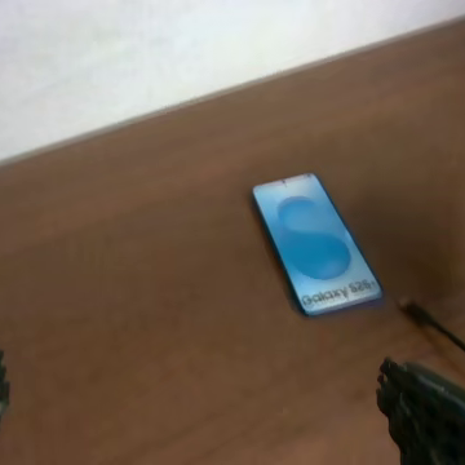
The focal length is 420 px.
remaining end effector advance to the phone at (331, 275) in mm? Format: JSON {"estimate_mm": 256}
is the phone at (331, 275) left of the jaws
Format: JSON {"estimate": false}
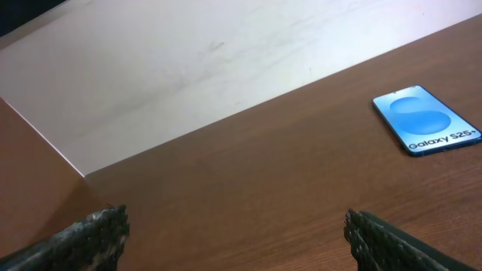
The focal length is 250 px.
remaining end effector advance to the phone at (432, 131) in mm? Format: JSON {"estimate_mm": 211}
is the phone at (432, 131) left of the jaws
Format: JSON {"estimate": false}
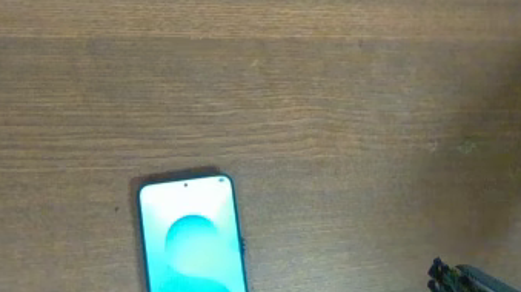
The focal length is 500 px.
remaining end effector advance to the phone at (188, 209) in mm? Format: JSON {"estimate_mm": 241}
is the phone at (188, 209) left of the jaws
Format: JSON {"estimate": true}
